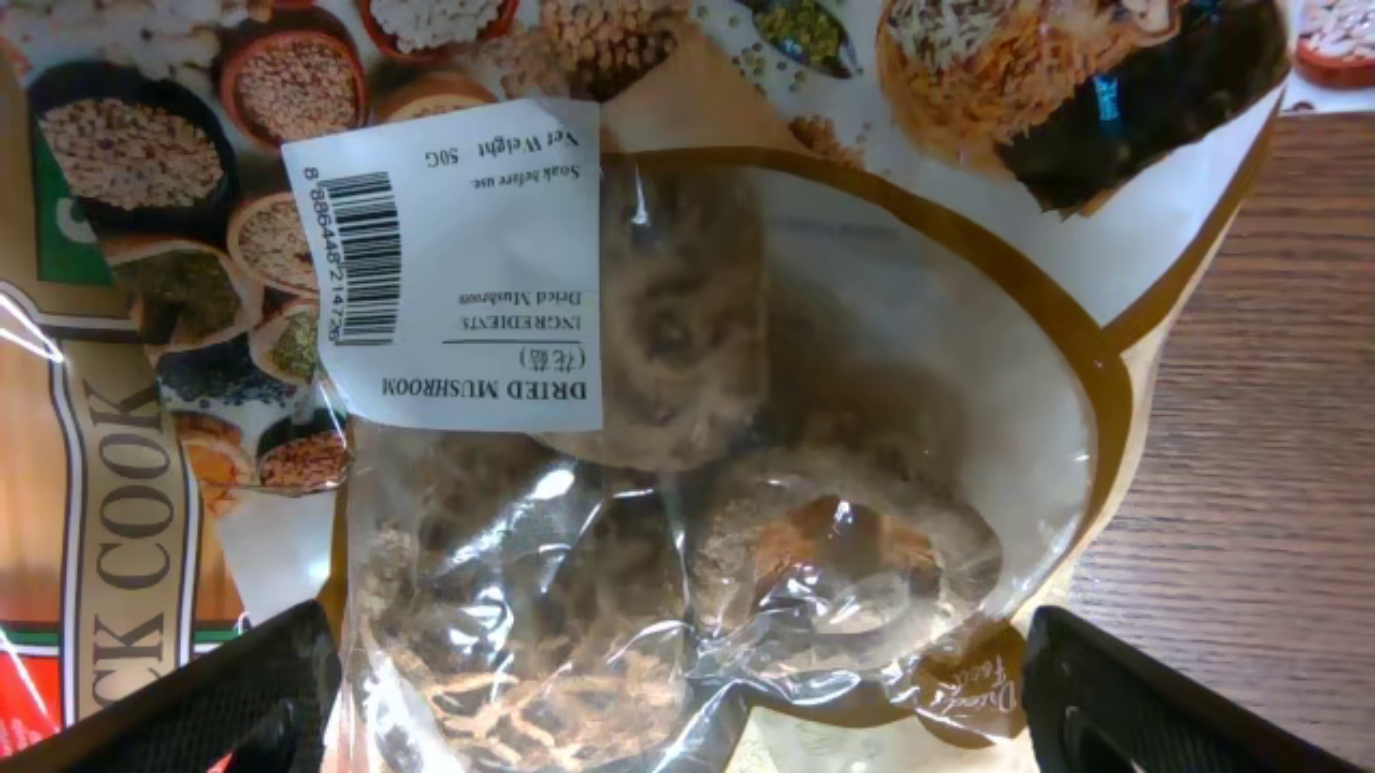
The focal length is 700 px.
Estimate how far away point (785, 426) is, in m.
0.094
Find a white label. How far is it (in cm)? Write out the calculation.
Position in the image: (445, 200)
Edge pixels: (441, 117), (443, 429)
Size in pixels = √((443 - 441)² + (429 - 117)²) = 312 px
Physical size ≈ 4.0 cm
Distance = focal length · physical size / size in pixels = 700 · 4.0 / 312 = 9.0 cm
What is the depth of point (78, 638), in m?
0.107
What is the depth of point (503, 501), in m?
0.096
